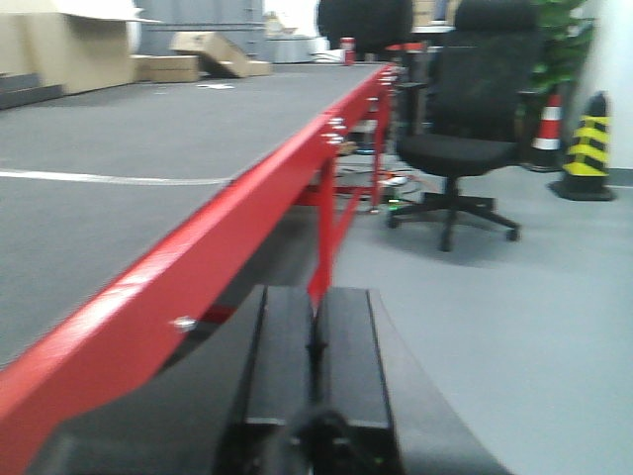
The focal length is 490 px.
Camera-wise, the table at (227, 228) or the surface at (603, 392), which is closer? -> The table at (227, 228) is in front.
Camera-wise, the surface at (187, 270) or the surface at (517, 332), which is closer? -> The surface at (187, 270) is in front.
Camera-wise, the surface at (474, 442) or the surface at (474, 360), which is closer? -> The surface at (474, 442) is in front.
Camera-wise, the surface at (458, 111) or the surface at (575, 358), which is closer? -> The surface at (575, 358) is in front.
